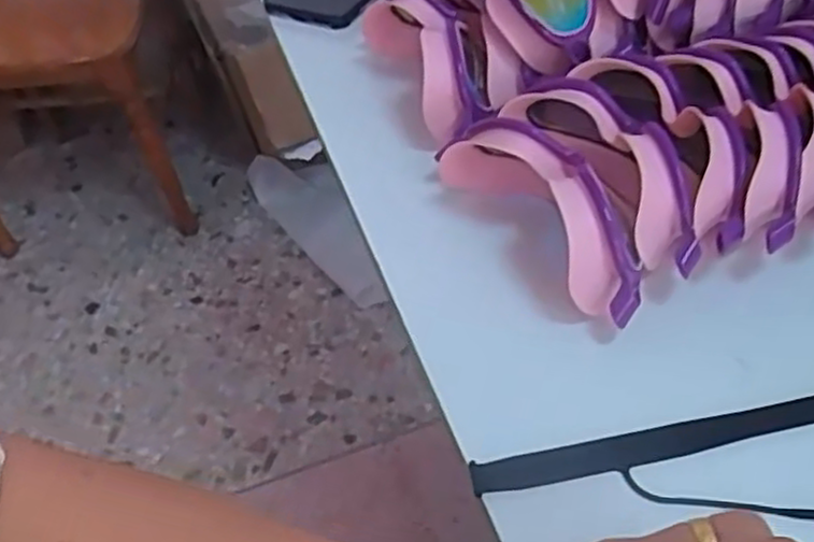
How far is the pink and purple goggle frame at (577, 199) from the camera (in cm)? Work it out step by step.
Edges: (453, 141), (633, 314)
Physical span ≈ 12.7 cm
Span in pixels = √((633 - 453)² + (314 - 141)²) = 250 px
Focal length ≈ 810 px
Distance from the camera = focal length × physical span / span in pixels = 810 × 12.7 / 250 = 41.1 cm
